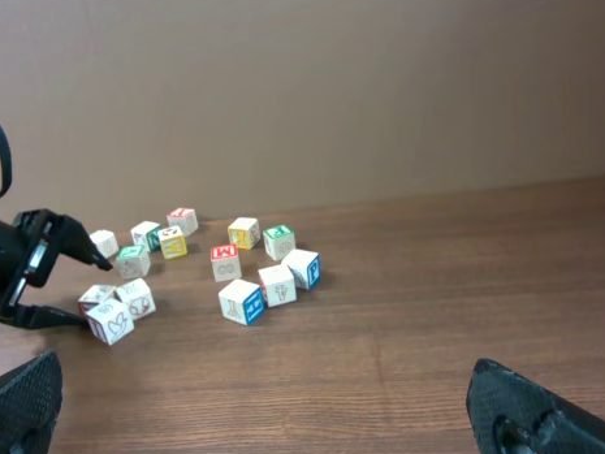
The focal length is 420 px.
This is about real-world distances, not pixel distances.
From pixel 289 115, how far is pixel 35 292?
0.40 m

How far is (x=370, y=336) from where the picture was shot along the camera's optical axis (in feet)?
1.24

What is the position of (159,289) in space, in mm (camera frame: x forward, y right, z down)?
(476, -166, 72)

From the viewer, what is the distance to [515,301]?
0.41 meters

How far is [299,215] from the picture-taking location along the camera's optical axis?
62.0cm

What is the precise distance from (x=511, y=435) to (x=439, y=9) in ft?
1.82

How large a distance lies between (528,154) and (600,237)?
6.79 inches

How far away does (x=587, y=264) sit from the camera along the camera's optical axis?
0.45 m

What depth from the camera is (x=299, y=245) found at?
1.767ft

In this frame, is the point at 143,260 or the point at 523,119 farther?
the point at 523,119

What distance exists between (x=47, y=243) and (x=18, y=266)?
30 millimetres

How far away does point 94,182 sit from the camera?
60.2cm

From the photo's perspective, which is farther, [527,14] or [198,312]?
[527,14]

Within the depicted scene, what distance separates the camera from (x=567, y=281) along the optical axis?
42.6 centimetres

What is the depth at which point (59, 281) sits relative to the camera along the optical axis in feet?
1.68

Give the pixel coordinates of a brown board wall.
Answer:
(375, 81)

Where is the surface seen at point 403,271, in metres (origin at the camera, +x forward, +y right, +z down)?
(0.466, 0.108, 0.048)

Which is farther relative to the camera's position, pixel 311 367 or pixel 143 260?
pixel 143 260
